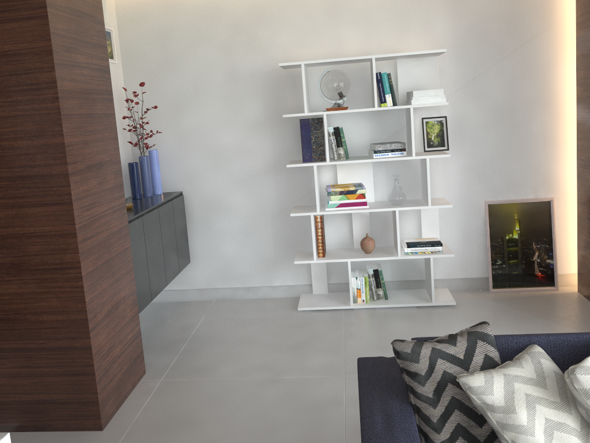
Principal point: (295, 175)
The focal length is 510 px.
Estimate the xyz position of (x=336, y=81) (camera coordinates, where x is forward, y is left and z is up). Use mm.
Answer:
(3545, -287, 661)

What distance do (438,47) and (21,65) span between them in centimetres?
275

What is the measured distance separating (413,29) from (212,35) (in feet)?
4.96

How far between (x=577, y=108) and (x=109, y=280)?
3.26 metres

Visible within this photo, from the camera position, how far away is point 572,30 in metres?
3.65

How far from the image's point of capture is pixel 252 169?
13.1 feet

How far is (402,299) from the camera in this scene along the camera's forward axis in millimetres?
3813

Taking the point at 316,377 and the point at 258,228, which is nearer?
the point at 316,377

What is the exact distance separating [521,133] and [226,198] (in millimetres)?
2295

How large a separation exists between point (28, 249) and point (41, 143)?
51cm

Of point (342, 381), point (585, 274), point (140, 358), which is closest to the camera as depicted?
point (342, 381)

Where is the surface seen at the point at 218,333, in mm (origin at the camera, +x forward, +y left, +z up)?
(3515, 527, -1088)

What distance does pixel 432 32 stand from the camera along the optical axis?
3740 millimetres

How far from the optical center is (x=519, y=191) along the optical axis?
3.83 meters

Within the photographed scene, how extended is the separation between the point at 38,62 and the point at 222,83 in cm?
177

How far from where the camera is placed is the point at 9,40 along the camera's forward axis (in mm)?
2278

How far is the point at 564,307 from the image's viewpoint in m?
3.51

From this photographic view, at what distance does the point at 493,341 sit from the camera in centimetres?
178

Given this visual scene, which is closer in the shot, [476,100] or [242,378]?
[242,378]

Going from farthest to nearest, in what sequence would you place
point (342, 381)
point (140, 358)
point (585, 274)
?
point (585, 274), point (140, 358), point (342, 381)

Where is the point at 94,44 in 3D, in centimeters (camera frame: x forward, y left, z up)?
(266, 105, 69)

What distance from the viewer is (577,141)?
3622mm
